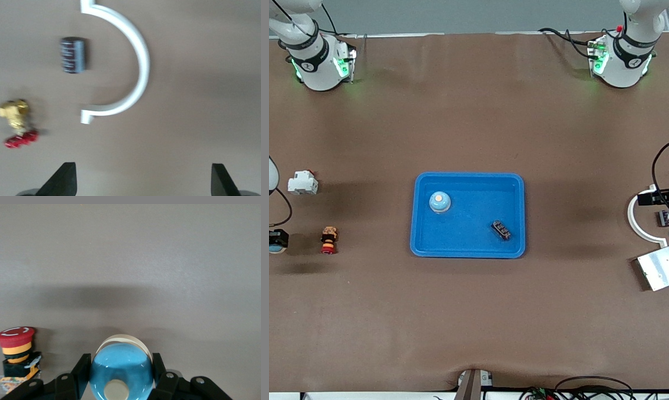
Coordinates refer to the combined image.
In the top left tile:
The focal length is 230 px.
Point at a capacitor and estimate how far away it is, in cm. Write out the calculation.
Position in the image: (74, 55)
Endpoints: (61, 55), (85, 55)
Size in the image = 85 - 61 = 24 px
True size ≈ 3.2 cm
Distance = focal length · true size / size in the image = 230 · 3.2 / 24 = 30.7 cm
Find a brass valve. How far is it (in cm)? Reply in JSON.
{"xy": [15, 122], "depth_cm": 37.2}
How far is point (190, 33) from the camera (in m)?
0.315
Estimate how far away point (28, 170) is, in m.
0.452
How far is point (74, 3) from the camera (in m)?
0.305
